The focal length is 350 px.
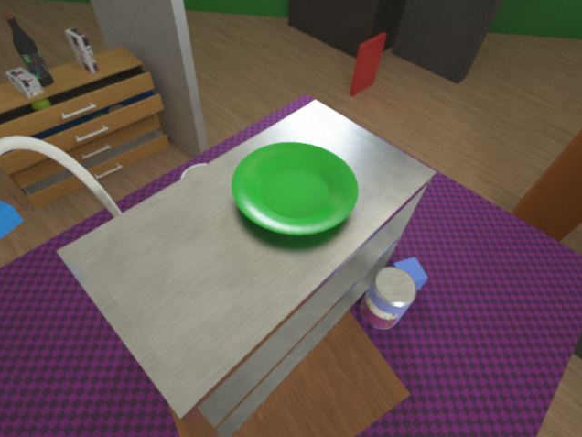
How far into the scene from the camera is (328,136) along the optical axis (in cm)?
52.8

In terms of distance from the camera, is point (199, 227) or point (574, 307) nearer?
point (199, 227)

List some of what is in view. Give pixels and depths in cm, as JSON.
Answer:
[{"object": "plate", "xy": [295, 188], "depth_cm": 45.5}, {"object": "can", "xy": [388, 297], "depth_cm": 57.8}]

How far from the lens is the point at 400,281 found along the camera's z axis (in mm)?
596

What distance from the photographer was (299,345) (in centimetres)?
61.5

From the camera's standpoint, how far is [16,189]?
1876 millimetres

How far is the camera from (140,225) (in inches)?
16.17

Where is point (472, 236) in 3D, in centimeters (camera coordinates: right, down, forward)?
(41.4, 4.2, 80.2)

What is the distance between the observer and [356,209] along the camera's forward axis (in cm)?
44.4

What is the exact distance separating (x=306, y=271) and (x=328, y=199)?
107mm

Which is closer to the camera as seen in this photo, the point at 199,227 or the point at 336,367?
the point at 199,227

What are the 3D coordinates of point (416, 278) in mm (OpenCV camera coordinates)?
(241, 114, 673)

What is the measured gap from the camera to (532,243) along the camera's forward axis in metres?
0.800

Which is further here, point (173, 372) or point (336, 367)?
point (336, 367)

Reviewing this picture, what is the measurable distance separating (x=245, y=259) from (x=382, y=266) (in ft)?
1.221

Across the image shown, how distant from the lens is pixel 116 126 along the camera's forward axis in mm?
1752

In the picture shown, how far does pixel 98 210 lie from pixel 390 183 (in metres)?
1.756

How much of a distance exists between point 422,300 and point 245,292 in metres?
0.460
